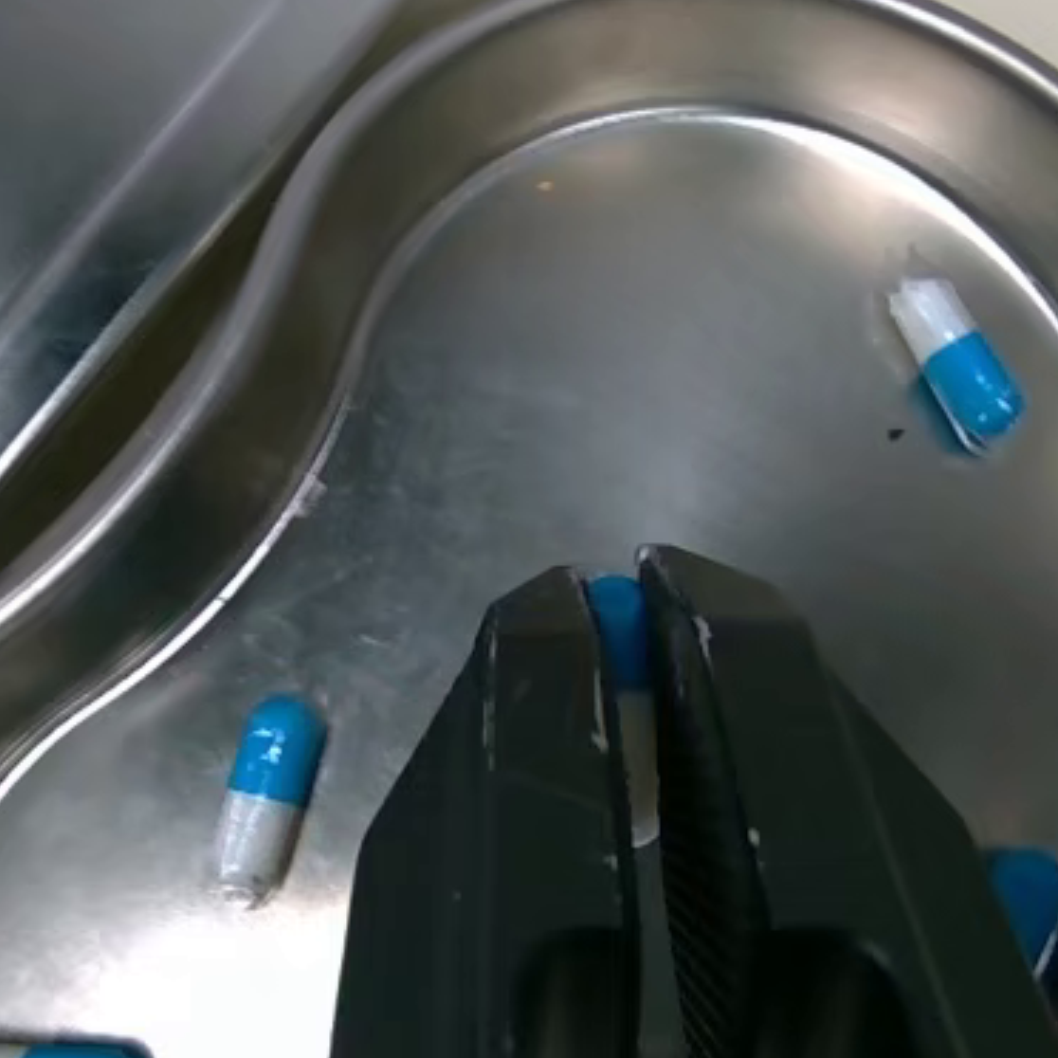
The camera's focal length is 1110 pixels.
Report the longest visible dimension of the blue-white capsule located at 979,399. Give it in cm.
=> 2.1 centimetres
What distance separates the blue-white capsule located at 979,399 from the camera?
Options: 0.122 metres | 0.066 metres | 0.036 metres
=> 0.122 metres
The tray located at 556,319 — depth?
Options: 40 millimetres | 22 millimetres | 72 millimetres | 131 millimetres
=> 131 millimetres
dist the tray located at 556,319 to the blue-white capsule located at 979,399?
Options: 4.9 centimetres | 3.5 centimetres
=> 4.9 centimetres
